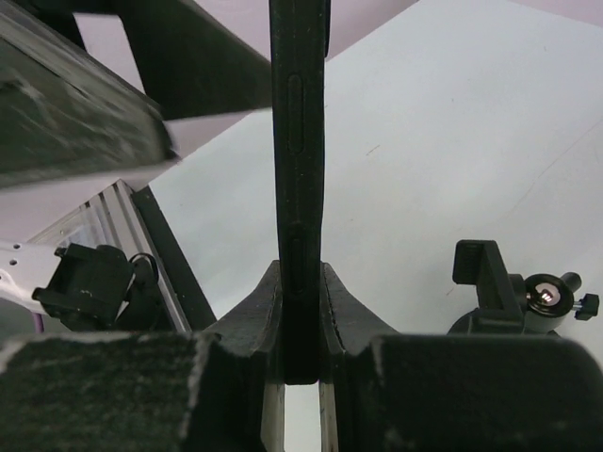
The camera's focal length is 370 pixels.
What's the z-distance of the surface at (557,148) from the camera? Answer in centimetres. Digits only.
=> 45.5
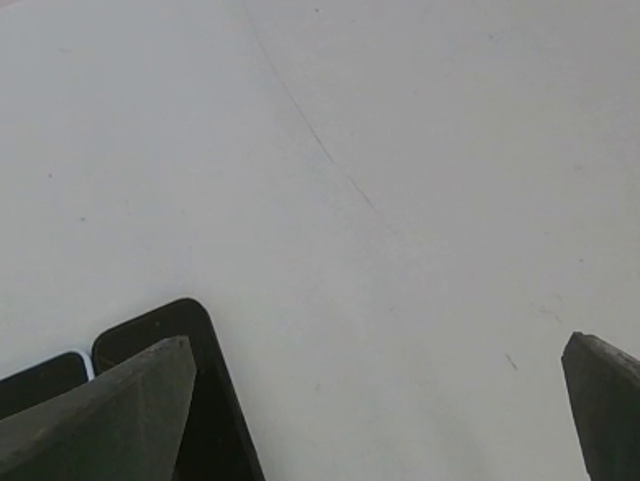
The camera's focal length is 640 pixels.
What's the z-distance of the surface at (525,10) from the camera? Answer in centimetres. Digits only.
=> 49.7
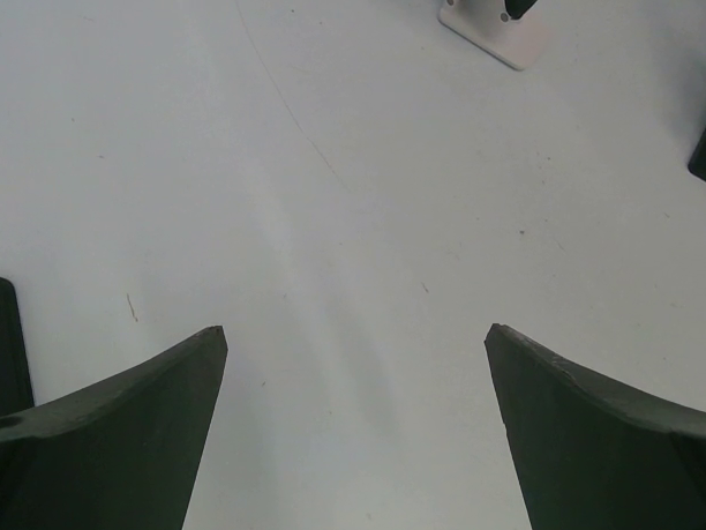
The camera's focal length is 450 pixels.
What's the z-distance of the surface at (686,296) from the camera? Answer in centimetres. Digits only.
=> 38.9
